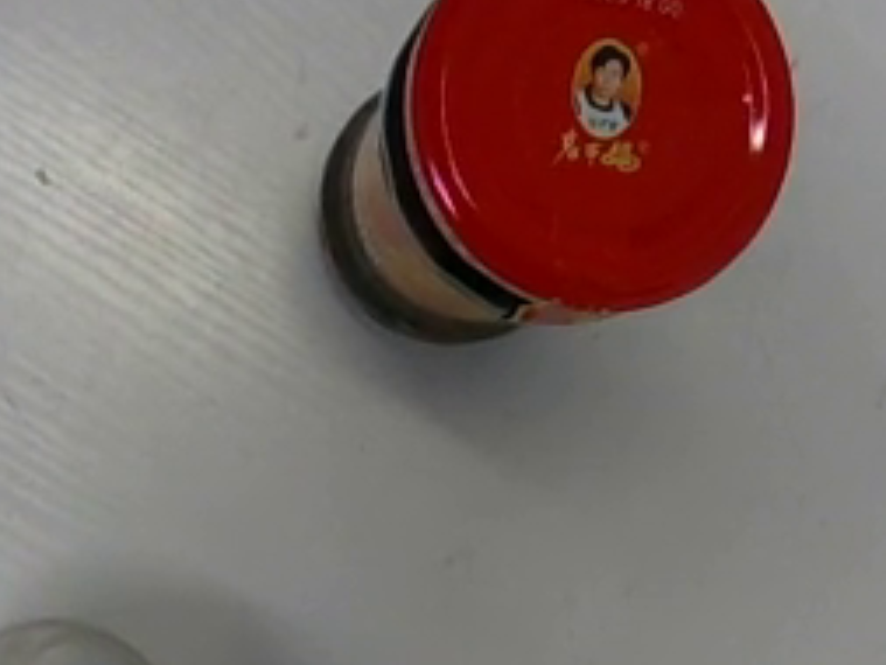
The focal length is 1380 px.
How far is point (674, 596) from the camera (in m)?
0.372
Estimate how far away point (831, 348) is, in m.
0.375
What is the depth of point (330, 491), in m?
0.353
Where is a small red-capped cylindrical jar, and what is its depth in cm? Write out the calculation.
Pixel: (565, 155)
Edges: (410, 36), (726, 262)
Span in the image = √((726 - 410)² + (262 - 36)²) = 388 px
Physical span ≈ 6.4 cm
Depth = focal length · physical span / span in the image = 1380 · 6.4 / 388 = 22.8 cm
